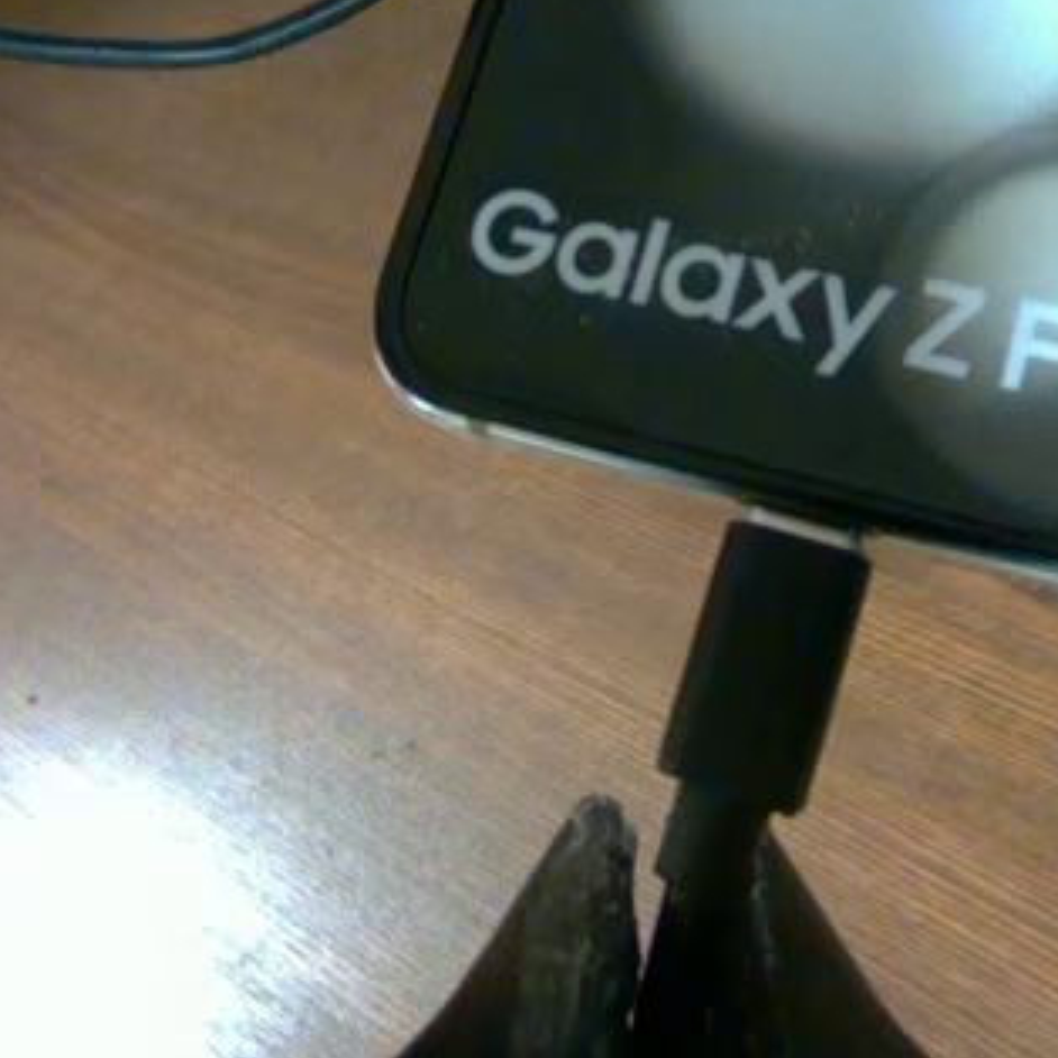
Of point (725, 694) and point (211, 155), point (211, 155) is lower.
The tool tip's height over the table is 0.191 metres.
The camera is 0.287 metres above the table.
